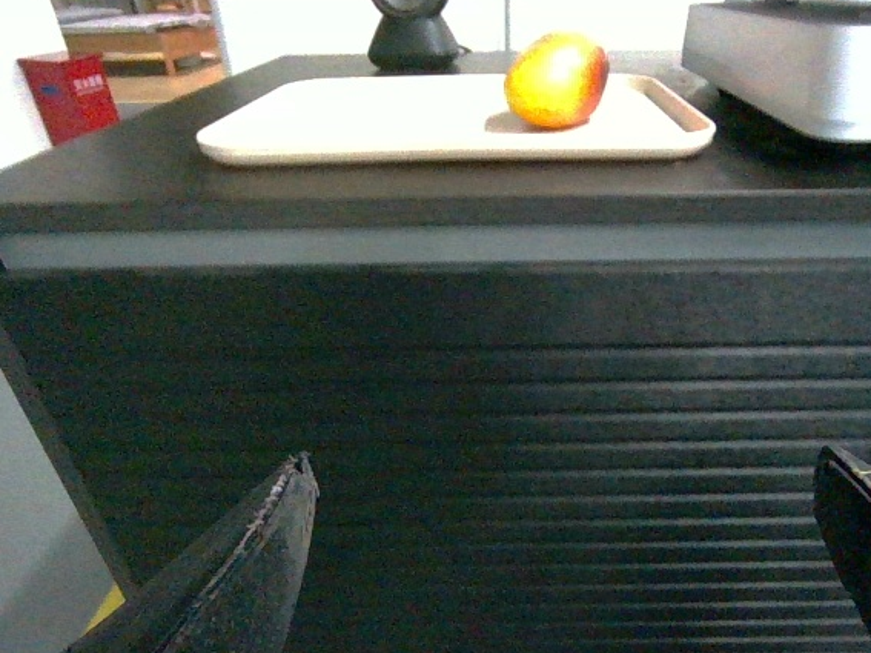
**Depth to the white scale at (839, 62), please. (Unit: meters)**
The white scale at (839, 62) sits about 0.300 m away.

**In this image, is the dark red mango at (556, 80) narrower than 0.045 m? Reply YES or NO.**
NO

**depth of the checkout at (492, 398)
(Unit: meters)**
The checkout at (492, 398) sits about 0.355 m away.

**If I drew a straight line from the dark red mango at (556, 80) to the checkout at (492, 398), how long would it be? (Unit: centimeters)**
Close to 19.9 cm.

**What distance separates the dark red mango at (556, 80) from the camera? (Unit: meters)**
It's about 0.381 m away.

